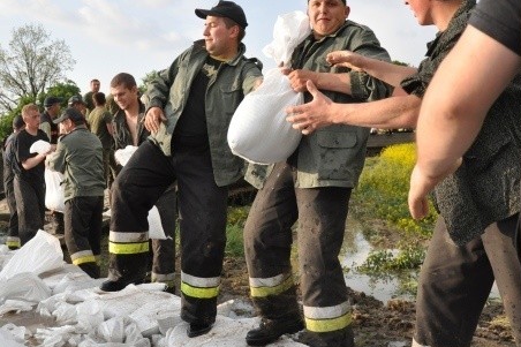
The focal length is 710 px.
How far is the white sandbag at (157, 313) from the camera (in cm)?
417.6
